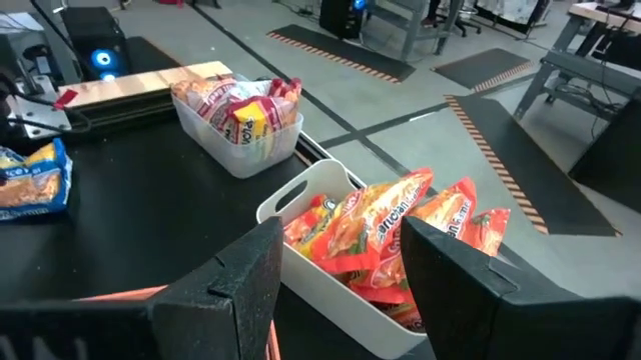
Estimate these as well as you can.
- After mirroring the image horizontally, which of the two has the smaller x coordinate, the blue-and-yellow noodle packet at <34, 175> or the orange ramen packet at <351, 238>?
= the orange ramen packet
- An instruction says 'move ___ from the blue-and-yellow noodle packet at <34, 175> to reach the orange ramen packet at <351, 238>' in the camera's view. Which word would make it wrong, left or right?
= left
